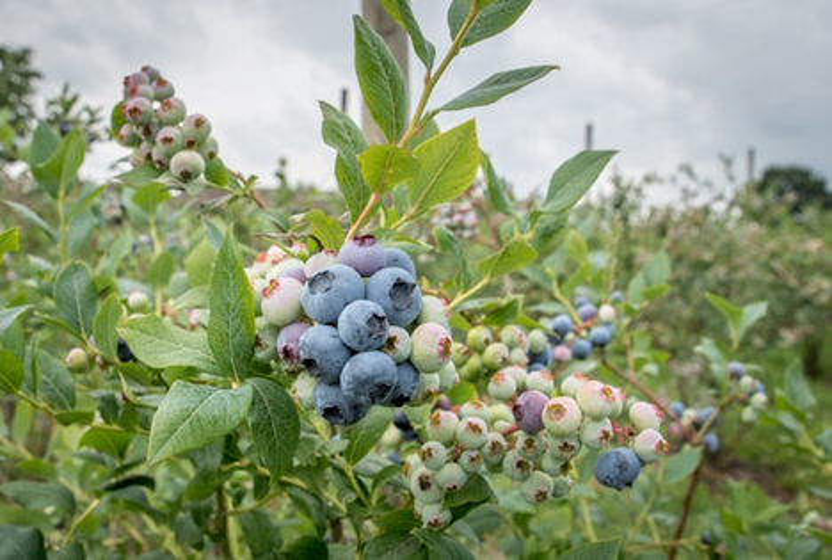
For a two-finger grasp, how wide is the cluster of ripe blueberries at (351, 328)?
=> The cluster of ripe blueberries at (351, 328) has a width of 5.9cm.
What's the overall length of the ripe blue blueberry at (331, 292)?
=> The length of the ripe blue blueberry at (331, 292) is about 1.6cm.
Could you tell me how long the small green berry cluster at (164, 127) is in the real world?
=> The estimated length of the small green berry cluster at (164, 127) is 4.3cm.
